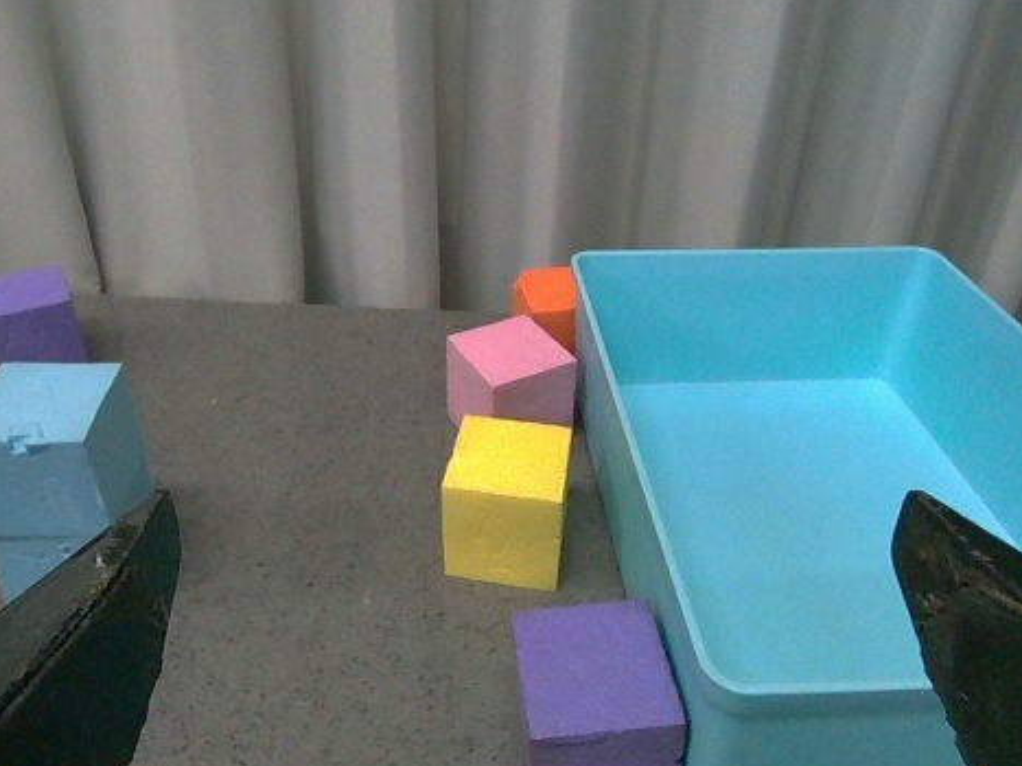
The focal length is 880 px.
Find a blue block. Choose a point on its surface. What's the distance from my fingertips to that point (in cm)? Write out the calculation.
Where the fingertips would meet: at (516, 515), depth ~ 10.0 cm
Blue block: at (44, 445), depth ~ 37.8 cm
Forward = object depth - fingertip depth = 37.8 - 10.0 = 27.8 cm
Right of the fingertips ~ -18.3 cm
Down from the fingertips ~ 3.2 cm
Total distance = sqrt(forward**2 + right**2 + down**2) = sqrt(27.8**2 + (-18.3)**2 + 3.2**2) = 33.4 cm
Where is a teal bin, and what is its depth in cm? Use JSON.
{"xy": [775, 390], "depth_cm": 59.5}
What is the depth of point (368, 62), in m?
0.600
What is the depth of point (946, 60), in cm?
57.4
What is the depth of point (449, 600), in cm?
44.1
